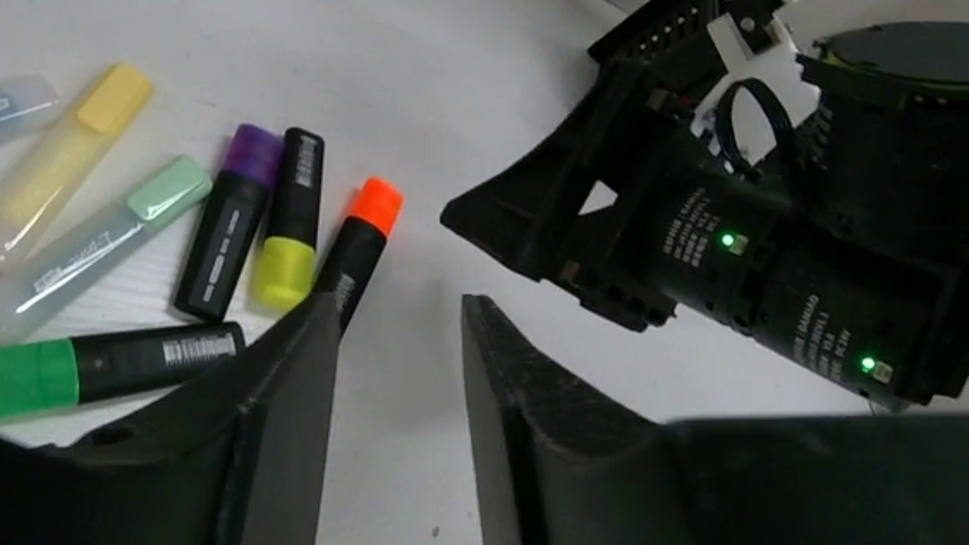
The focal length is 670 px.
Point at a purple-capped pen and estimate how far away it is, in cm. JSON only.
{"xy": [234, 210], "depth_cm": 32.6}
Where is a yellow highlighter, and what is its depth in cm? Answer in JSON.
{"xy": [19, 210], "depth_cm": 27.3}
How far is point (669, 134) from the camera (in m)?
0.267
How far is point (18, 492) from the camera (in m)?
0.041
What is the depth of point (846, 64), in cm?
18.4
